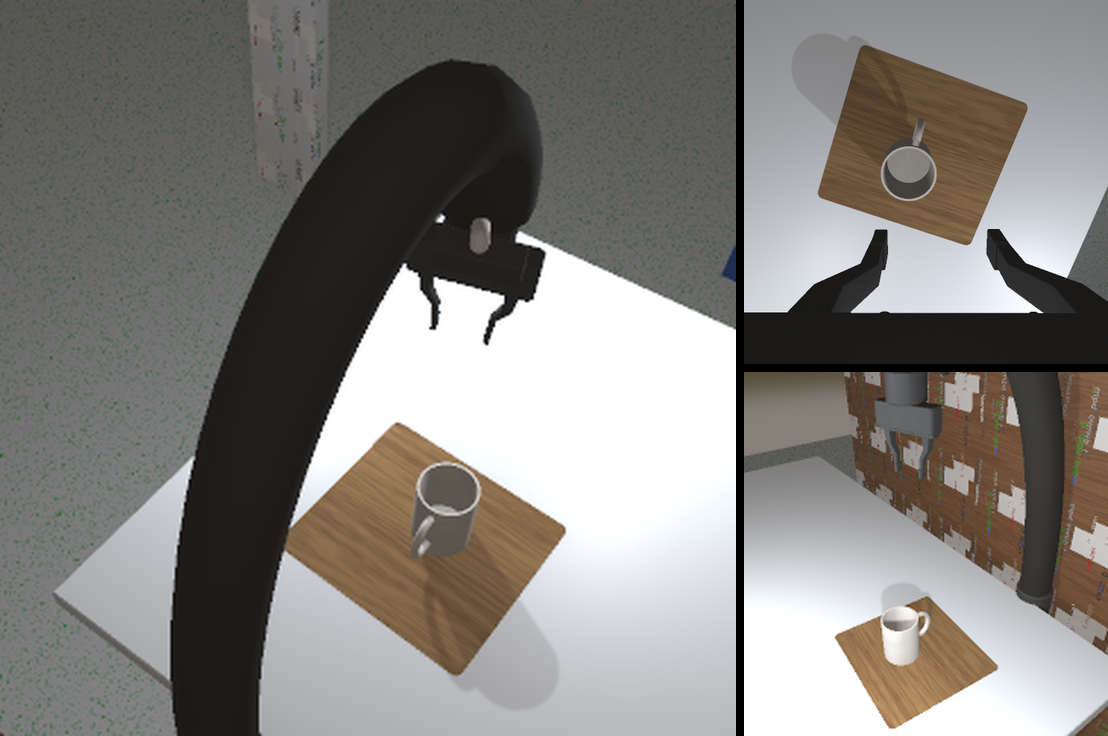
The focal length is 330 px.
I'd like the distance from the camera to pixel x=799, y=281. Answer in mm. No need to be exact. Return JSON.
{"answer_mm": 576}
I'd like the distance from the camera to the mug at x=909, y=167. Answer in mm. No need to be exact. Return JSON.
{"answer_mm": 532}
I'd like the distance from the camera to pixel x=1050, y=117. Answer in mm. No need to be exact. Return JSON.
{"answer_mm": 529}
